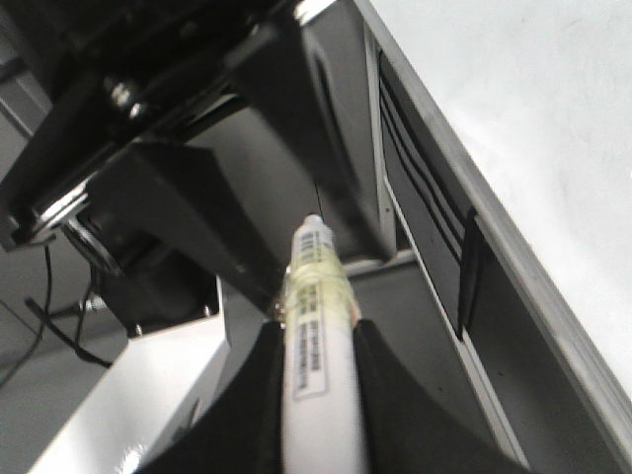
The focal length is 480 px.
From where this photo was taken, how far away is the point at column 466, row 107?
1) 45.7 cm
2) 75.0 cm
1) 45.7 cm
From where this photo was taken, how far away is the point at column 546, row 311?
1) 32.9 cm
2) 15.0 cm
1) 32.9 cm
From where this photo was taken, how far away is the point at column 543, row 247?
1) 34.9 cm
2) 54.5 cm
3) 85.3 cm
1) 34.9 cm
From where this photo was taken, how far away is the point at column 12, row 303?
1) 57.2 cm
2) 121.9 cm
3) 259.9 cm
2) 121.9 cm
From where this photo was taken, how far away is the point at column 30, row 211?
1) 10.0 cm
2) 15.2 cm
2) 15.2 cm
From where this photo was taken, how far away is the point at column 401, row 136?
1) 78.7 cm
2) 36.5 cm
1) 78.7 cm
